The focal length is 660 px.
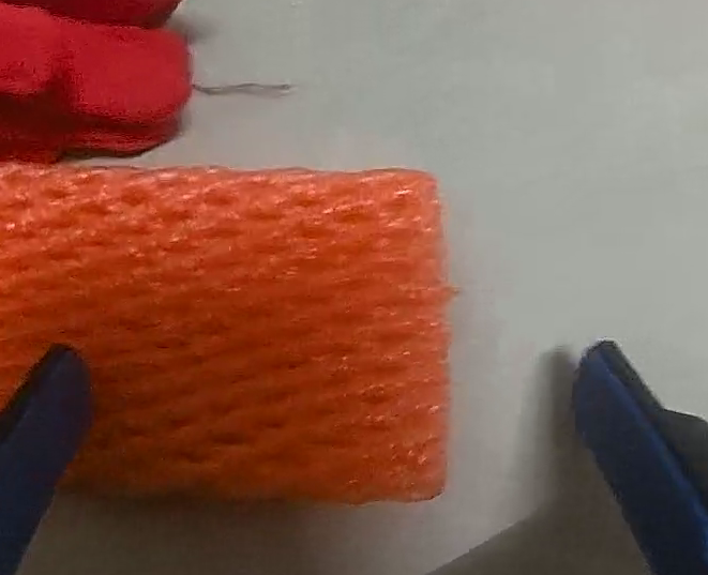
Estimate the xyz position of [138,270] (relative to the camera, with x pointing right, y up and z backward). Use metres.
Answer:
(-0.040, 0.002, -0.120)

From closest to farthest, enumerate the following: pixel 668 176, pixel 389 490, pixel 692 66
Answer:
1. pixel 389 490
2. pixel 668 176
3. pixel 692 66

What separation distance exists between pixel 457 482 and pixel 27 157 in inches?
4.55

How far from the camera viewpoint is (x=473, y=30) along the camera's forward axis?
17.7cm

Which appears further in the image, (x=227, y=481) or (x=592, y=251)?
(x=592, y=251)

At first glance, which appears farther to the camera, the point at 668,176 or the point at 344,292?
the point at 668,176

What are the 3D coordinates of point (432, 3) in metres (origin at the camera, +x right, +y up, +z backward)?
(0.024, 0.084, -0.183)

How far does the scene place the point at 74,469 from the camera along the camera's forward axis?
0.356 feet

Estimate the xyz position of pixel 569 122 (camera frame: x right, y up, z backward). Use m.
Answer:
(0.056, 0.041, -0.159)

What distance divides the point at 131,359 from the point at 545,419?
3.06 inches

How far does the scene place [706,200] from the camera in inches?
5.78

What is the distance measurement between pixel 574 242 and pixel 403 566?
78 millimetres

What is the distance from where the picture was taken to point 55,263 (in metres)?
0.120

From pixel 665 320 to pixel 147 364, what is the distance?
10.5 cm

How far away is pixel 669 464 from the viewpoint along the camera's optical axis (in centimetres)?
8.2

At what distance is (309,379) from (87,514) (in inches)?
1.97

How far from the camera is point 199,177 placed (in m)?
0.130

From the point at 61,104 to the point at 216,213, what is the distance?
0.137 feet

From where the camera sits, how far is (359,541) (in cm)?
11.1

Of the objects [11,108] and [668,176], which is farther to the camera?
[668,176]

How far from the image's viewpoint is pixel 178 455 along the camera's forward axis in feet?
0.356

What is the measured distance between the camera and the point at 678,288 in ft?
0.444

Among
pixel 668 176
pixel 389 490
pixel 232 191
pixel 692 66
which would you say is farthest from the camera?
pixel 692 66
